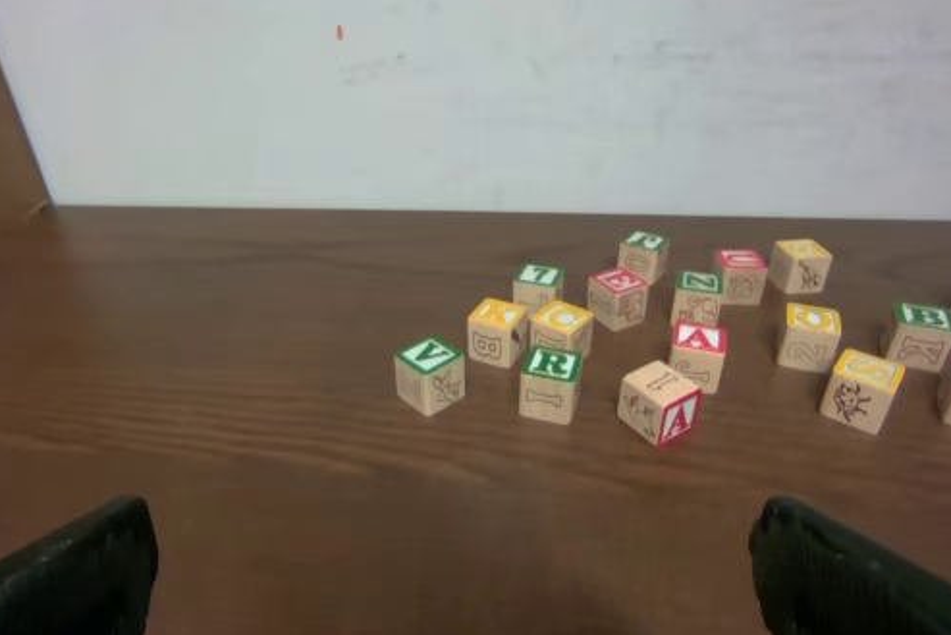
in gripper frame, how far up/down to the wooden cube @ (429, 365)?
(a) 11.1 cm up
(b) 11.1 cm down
b
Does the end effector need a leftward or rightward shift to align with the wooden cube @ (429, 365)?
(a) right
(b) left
b
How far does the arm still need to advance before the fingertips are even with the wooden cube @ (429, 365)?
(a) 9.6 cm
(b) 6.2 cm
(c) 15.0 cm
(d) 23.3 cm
d
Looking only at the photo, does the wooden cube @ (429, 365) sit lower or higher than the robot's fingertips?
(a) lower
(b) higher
b
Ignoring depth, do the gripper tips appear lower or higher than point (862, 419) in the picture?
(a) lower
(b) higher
a
